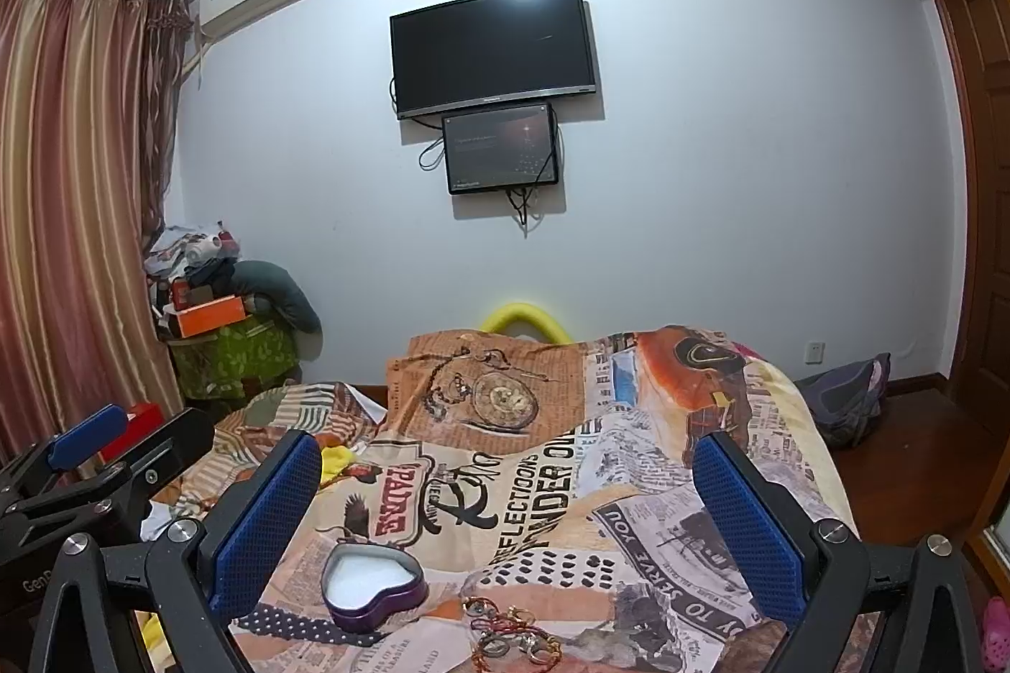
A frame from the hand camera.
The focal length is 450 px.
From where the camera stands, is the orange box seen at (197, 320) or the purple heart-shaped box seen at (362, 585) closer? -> The purple heart-shaped box
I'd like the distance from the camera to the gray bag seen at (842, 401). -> 1242 millimeters
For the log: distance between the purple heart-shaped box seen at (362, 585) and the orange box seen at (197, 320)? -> 1488 millimeters
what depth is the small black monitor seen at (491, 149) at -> 1483 millimeters
